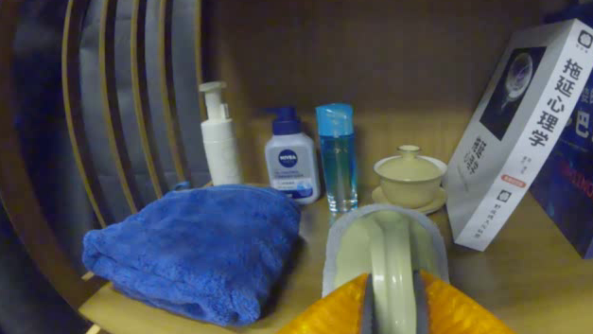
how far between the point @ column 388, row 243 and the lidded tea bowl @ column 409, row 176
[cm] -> 16.7 centimetres.
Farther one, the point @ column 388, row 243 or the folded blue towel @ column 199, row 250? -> The folded blue towel.
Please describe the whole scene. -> A folded blue cloth, several bottles and a lidded bowl rest on a wooden surface in front of a brown backing. Books stand at an angle on the right, and curved wooden slats with dark panels appear on the left. At the bottom, orange gripper fingers are positioned around a pale green object.
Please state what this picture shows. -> The picture shows a wooden surface holding assorted household items, with a gripper's orange fingers visible at the lower edge.
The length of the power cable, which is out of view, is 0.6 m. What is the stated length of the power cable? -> 0.6 m.
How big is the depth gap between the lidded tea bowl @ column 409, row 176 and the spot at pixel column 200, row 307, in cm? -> 9.4 centimetres.
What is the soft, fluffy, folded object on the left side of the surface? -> A towel.
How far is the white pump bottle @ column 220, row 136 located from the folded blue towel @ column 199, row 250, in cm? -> 19.7 centimetres.
